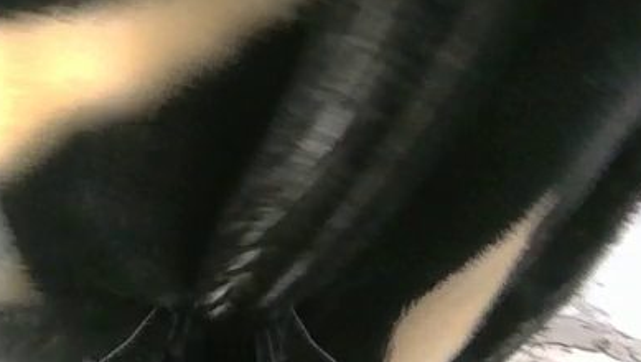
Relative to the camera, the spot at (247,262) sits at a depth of 4.7 inches.
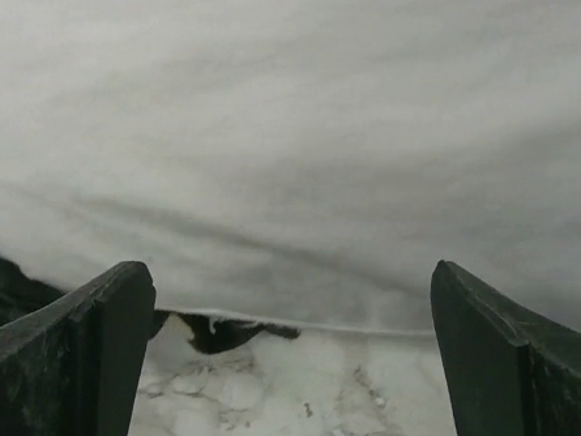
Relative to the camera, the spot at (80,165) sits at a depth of 7.8 inches.
